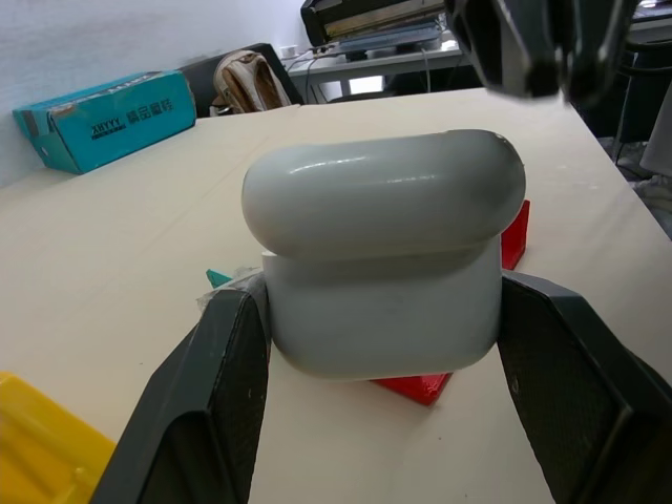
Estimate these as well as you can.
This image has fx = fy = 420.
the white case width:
1.9 in
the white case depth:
3.0 in
